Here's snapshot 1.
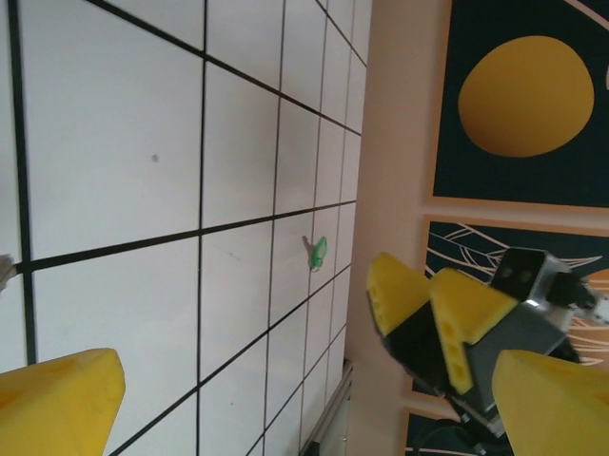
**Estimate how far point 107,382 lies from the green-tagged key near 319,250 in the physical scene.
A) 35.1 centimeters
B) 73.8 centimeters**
A) 35.1 centimeters

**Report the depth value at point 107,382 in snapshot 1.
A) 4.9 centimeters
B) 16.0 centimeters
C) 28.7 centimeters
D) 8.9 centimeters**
D) 8.9 centimeters

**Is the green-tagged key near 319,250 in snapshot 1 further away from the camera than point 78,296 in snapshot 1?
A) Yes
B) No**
A) Yes

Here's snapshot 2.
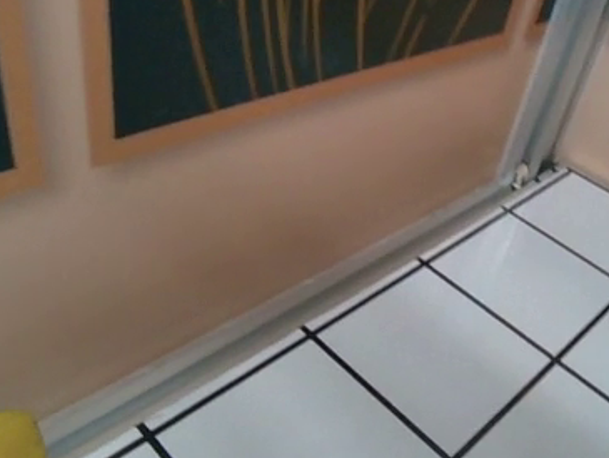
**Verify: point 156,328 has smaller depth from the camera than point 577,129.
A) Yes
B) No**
A) Yes

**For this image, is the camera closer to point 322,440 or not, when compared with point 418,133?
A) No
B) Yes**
B) Yes

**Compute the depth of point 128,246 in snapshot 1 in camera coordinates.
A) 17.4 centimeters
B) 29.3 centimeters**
A) 17.4 centimeters

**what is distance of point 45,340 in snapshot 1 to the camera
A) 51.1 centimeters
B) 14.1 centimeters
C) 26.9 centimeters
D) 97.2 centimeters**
B) 14.1 centimeters

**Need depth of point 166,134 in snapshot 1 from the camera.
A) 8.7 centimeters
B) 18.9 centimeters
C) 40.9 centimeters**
B) 18.9 centimeters

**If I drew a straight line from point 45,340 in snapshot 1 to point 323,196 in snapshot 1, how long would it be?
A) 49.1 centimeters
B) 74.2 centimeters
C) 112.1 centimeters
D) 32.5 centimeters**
D) 32.5 centimeters

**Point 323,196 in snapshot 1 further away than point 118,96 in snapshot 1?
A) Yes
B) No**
A) Yes

